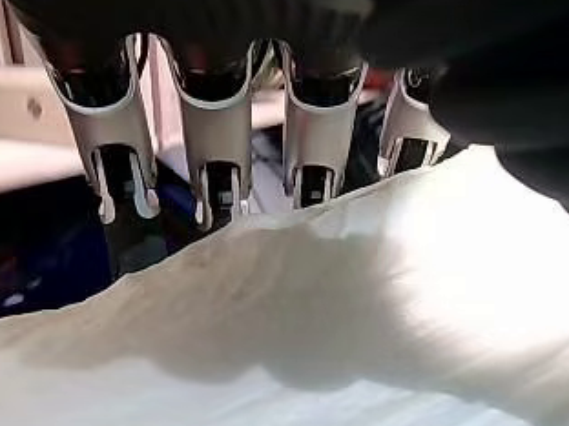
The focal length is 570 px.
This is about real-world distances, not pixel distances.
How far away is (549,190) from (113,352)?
0.269 feet

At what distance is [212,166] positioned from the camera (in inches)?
5.40

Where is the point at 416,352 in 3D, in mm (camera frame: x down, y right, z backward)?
(27, 26, -109)

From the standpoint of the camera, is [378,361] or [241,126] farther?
[241,126]

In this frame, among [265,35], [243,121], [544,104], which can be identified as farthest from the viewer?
[243,121]

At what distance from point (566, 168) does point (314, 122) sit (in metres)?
0.07

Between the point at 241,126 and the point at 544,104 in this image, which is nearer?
the point at 544,104

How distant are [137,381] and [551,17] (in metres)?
0.09

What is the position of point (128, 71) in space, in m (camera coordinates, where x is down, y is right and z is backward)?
(-0.025, -0.029, -0.112)

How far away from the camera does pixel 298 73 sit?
0.12 meters

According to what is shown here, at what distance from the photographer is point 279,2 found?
2.86 inches

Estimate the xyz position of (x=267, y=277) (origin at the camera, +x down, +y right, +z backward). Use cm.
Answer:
(1.3, -0.4, -11.7)

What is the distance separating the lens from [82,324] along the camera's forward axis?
116 mm

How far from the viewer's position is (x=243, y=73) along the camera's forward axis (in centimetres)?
12.4

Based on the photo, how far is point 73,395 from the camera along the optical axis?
10.3cm

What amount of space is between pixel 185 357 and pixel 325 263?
35 millimetres

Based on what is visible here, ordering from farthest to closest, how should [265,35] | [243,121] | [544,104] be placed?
[243,121] → [265,35] → [544,104]

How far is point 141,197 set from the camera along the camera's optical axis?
0.456 ft

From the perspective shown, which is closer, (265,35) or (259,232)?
(265,35)

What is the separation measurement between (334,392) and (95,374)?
4.6 centimetres

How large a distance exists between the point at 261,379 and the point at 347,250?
0.109 ft

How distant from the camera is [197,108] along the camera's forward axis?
127 millimetres

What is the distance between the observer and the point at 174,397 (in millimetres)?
103
